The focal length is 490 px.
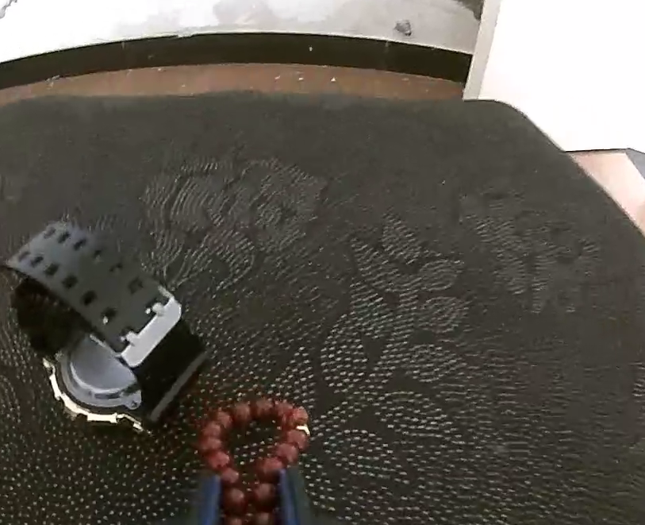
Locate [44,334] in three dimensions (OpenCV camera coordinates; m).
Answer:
(-0.099, 0.023, 0.153)

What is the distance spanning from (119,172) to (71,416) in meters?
0.156

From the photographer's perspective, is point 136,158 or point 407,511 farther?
point 136,158

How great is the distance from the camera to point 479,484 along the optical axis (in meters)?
0.152

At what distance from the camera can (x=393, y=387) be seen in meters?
0.176

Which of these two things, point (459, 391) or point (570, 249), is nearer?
point (459, 391)

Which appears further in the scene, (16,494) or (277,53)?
(277,53)

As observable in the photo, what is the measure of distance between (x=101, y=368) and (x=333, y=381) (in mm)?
84

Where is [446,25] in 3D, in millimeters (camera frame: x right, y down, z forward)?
(399, -748, 1359)

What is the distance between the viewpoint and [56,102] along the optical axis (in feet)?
1.054

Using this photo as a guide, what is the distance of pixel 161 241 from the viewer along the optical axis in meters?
0.218

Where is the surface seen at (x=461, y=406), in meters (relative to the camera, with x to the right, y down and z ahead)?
(0.054, 0.052, 0.174)

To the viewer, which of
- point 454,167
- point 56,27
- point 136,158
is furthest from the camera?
point 56,27

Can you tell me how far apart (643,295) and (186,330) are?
0.245 meters

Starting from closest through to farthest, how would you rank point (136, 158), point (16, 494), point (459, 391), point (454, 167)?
point (16, 494) → point (459, 391) → point (136, 158) → point (454, 167)

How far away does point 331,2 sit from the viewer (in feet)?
4.288

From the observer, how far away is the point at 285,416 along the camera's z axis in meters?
0.154

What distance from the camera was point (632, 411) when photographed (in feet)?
0.592

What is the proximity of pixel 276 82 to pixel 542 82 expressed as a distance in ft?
2.354

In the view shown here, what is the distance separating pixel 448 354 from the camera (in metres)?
0.190

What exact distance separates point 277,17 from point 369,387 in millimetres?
1407

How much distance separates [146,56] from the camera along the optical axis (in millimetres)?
1366

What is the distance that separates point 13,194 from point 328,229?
0.593 feet
